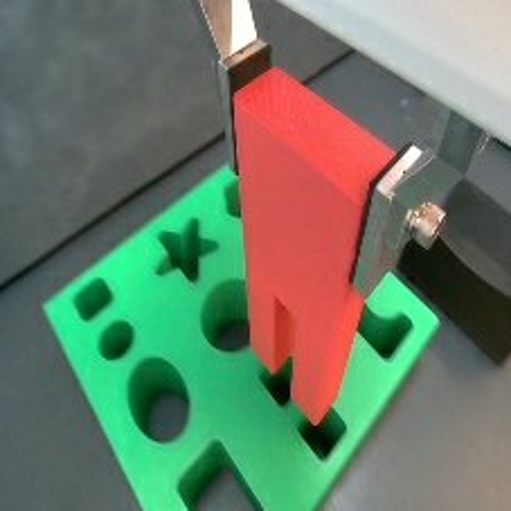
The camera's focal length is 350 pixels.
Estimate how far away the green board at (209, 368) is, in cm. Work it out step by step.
True size ≈ 24.1 cm
Edges: (80, 279), (344, 462)
Apparent size = √((344 − 80)² + (462 − 279)²) = 321 px
Depth = focal length × true size / apparent size = 350 × 24.1 / 321 = 26.3 cm
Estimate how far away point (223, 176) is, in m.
0.361
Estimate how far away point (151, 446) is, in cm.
23.8
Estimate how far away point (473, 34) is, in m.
0.062
